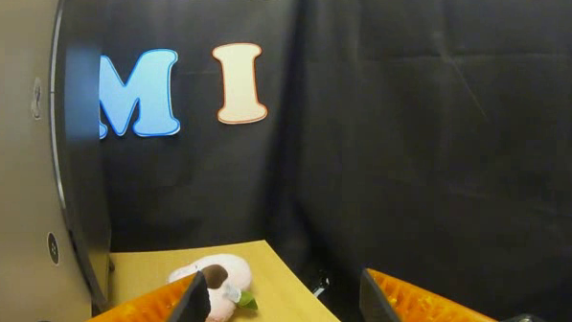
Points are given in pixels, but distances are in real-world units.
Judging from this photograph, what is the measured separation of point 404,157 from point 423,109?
15.2cm

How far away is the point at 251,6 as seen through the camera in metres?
0.934

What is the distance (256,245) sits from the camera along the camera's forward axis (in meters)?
0.883

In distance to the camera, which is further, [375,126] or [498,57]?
[375,126]

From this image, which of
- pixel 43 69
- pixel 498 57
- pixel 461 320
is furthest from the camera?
pixel 498 57

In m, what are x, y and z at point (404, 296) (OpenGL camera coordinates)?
(0.052, -0.069, -0.117)

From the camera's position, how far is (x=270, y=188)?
3.359 feet

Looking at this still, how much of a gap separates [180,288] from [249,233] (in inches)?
35.61

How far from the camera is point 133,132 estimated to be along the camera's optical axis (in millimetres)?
834

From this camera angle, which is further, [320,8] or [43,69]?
[320,8]

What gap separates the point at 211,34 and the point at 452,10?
29.07 inches

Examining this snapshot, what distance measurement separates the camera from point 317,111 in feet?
3.268

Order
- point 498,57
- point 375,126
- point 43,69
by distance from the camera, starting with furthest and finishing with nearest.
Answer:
point 375,126 → point 498,57 → point 43,69

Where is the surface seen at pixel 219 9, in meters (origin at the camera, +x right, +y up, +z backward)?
(-0.223, 0.576, -0.894)

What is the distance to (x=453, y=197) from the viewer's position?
66.4cm

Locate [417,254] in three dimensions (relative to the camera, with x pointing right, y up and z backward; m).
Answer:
(0.348, -0.288, -0.731)

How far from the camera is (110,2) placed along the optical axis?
74.5 centimetres

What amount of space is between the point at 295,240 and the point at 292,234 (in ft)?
0.086

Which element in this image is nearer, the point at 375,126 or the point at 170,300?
the point at 170,300

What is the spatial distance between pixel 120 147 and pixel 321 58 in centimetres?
73.1

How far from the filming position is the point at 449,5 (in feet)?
2.063

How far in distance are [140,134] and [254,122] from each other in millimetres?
364

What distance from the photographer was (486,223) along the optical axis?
1.974 ft
